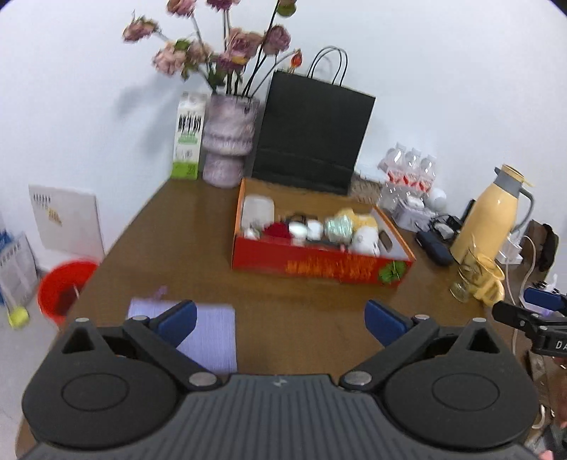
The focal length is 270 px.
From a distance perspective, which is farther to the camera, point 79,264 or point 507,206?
point 79,264

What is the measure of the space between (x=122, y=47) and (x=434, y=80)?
37.70 inches

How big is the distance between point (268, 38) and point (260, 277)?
471mm

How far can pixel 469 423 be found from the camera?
3.5 centimetres

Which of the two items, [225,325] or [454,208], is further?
[454,208]

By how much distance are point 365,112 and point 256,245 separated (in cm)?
43.7

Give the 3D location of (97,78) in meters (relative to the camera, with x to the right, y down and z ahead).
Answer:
(-0.586, -0.507, 0.573)

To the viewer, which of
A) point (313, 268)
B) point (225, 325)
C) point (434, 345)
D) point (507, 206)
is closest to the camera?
point (434, 345)

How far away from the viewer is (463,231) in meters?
0.63

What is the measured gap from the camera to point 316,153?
638mm

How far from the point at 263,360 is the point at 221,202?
406mm

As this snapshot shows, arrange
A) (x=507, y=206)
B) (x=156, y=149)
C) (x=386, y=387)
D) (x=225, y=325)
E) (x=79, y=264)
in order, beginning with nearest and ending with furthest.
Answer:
(x=386, y=387) < (x=225, y=325) < (x=507, y=206) < (x=156, y=149) < (x=79, y=264)

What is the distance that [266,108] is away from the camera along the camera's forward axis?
579 mm

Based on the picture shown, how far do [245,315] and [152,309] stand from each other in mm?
129

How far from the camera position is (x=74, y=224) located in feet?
2.78

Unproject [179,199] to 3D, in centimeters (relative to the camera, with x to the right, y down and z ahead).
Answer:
(-23.7, -8.7, 58.2)

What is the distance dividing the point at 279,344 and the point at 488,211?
62.4cm

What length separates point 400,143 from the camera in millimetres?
723

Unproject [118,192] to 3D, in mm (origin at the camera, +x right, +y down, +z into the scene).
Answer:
(-571, -156, 797)

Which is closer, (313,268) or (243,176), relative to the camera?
(313,268)

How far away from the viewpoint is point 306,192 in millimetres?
600

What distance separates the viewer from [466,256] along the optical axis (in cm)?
49.2

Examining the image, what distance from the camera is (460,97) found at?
62.0 centimetres
